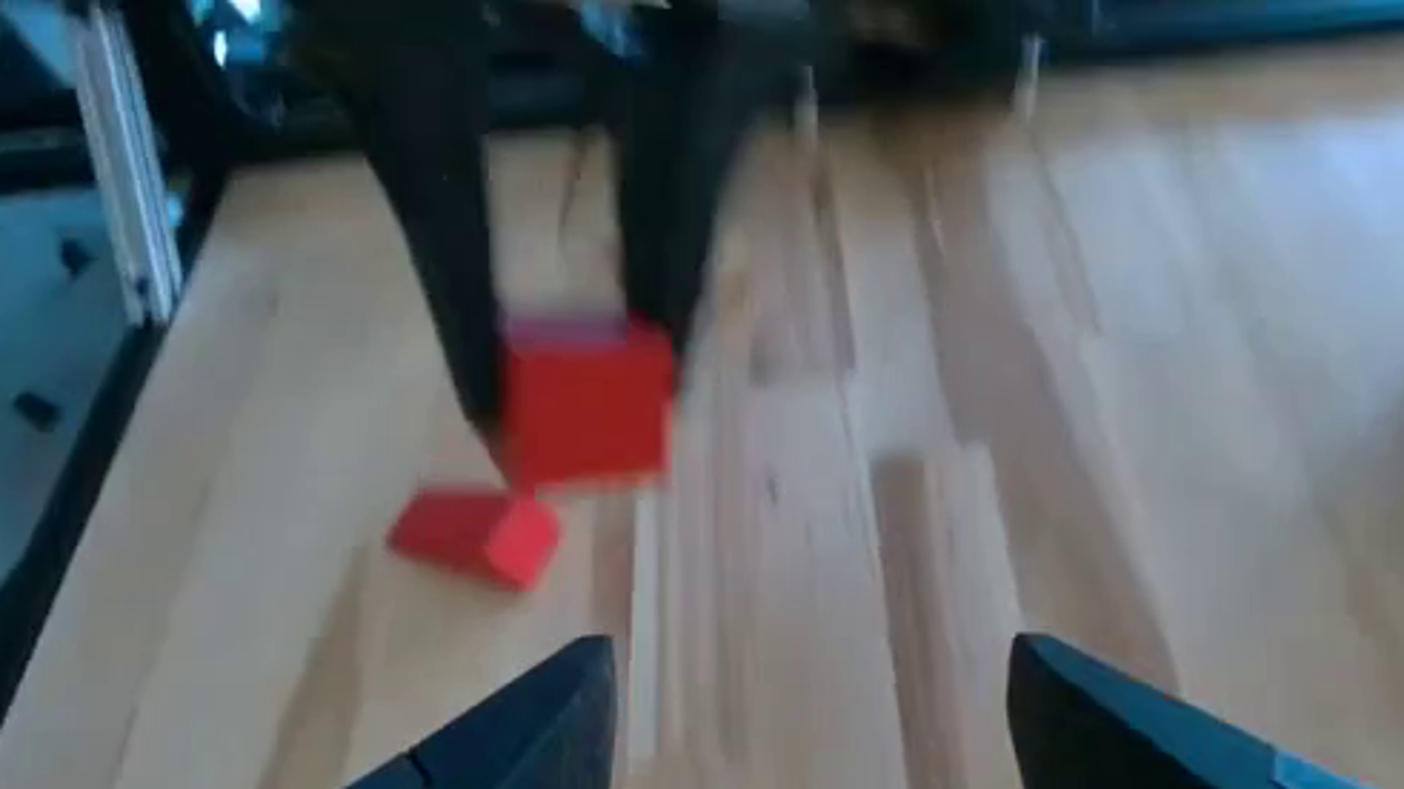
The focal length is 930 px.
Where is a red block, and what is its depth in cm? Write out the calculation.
Location: (473, 530)
Opposite edges: (463, 571), (488, 491)
Size in the image = √((488 - 463)² + (571 - 491)²) = 84 px
True size ≈ 2.9 cm
Distance = focal length · true size / size in the image = 930 · 2.9 / 84 = 32.1 cm
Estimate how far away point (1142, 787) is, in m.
0.08
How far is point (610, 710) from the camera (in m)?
0.10
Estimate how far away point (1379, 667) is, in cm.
28.4
